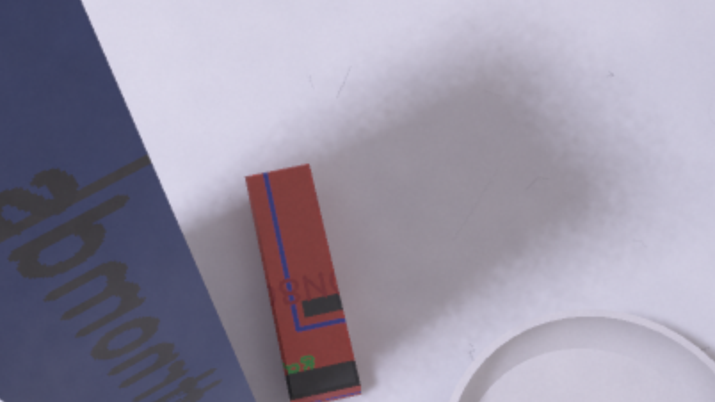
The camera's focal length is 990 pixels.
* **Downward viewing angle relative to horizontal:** 63°
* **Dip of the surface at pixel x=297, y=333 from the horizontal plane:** 0°
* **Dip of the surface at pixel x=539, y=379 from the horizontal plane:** 0°
